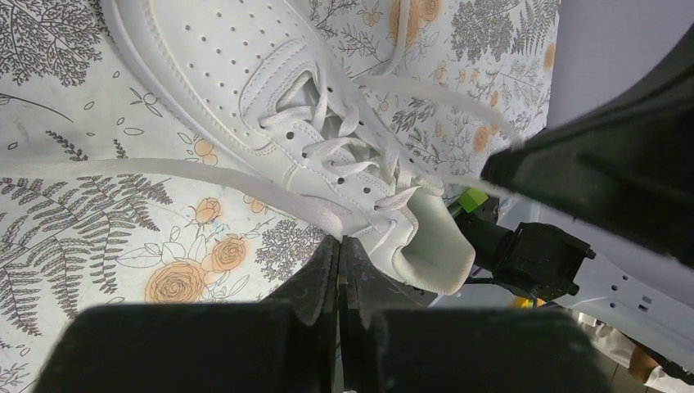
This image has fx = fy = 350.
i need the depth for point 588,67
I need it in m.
0.573 m

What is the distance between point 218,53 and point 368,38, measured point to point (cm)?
16.1 cm

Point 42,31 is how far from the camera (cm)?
16.3 cm

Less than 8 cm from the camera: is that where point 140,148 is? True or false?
false

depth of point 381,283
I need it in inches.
3.6 in

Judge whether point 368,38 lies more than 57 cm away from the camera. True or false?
false

